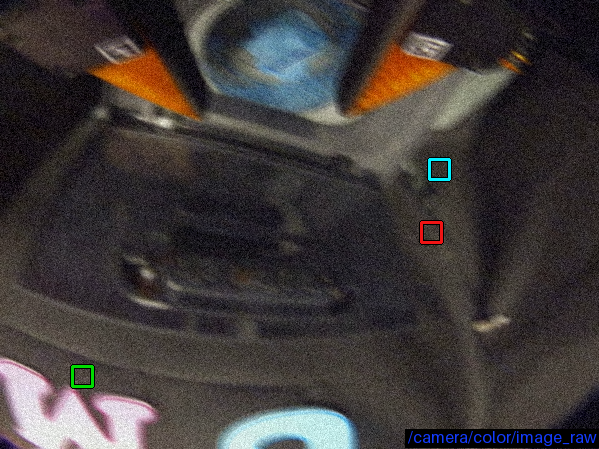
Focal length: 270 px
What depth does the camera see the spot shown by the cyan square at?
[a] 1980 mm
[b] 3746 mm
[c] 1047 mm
c

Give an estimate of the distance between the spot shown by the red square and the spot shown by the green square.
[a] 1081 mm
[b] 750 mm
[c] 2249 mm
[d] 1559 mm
a

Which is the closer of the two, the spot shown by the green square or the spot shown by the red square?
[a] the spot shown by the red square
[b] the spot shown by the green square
b

